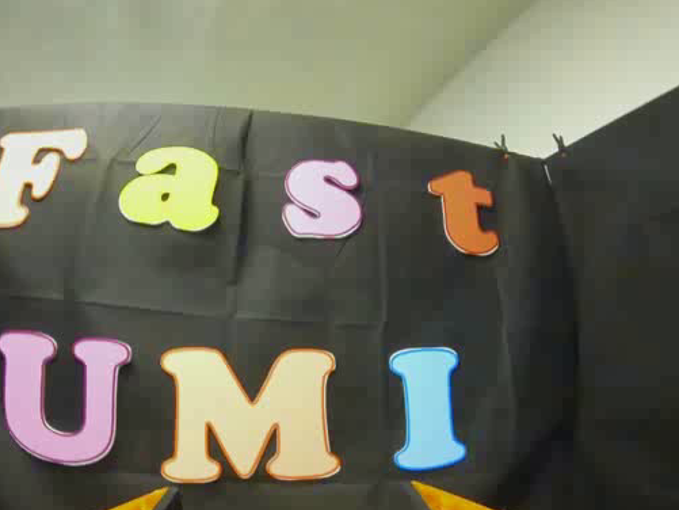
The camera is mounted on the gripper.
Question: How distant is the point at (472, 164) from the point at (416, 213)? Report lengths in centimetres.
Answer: 25.2 cm

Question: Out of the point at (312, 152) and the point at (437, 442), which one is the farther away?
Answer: the point at (312, 152)

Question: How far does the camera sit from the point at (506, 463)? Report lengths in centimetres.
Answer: 71.3 cm

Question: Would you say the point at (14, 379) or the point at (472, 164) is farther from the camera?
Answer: the point at (472, 164)

